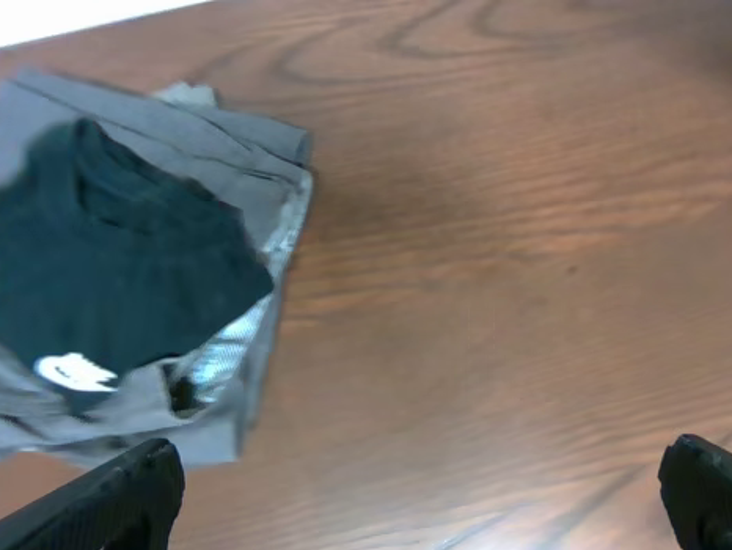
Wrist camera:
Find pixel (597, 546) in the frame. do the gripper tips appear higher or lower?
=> higher
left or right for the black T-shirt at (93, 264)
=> left
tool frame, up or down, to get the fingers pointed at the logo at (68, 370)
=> down
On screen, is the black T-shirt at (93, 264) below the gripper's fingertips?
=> no
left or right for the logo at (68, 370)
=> left
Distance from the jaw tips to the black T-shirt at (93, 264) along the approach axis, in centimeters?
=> 22.5
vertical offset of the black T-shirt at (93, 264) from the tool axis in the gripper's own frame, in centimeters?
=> down: 6.0
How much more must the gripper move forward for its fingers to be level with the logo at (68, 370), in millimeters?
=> 179
